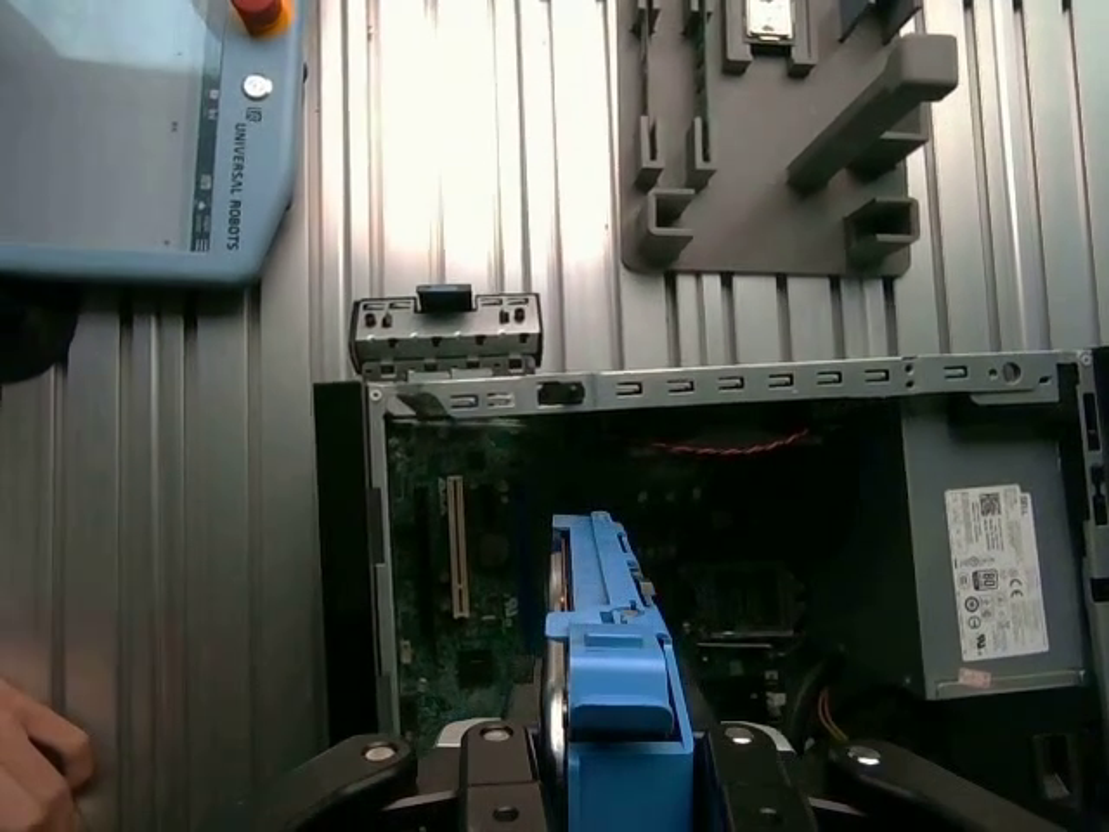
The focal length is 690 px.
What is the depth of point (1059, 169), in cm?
50.5
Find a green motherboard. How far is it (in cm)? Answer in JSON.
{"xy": [453, 574], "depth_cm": 41.9}
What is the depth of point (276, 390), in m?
0.445
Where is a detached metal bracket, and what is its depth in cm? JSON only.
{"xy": [447, 335], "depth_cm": 32.2}
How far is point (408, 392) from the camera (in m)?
0.283
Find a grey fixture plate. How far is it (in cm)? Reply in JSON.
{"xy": [763, 141], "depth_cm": 47.9}
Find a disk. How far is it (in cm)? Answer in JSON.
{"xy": [607, 643], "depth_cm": 12.1}
